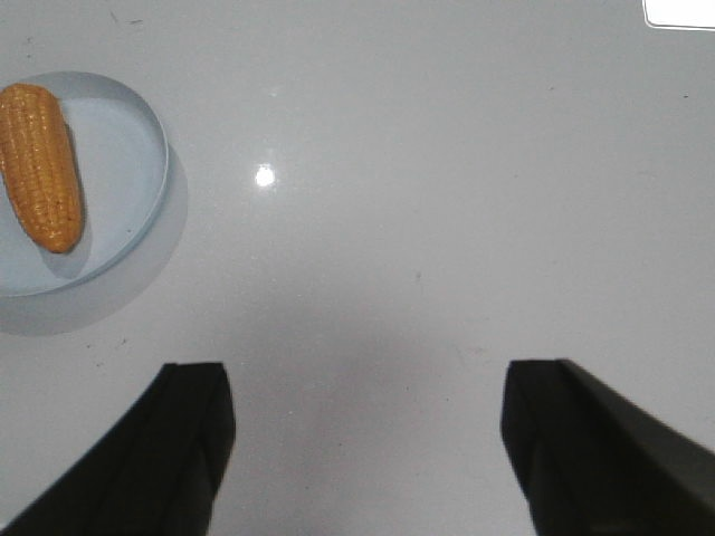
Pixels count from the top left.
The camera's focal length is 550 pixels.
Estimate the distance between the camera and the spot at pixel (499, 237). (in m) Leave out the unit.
0.381
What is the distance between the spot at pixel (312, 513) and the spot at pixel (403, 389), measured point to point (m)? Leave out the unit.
0.089
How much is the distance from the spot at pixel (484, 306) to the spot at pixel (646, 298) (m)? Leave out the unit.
0.104
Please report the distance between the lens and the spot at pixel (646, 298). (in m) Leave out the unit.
0.361
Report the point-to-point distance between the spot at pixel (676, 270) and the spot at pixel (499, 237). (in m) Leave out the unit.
0.115
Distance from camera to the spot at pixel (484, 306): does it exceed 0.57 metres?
no
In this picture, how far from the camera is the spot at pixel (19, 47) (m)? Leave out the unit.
0.465
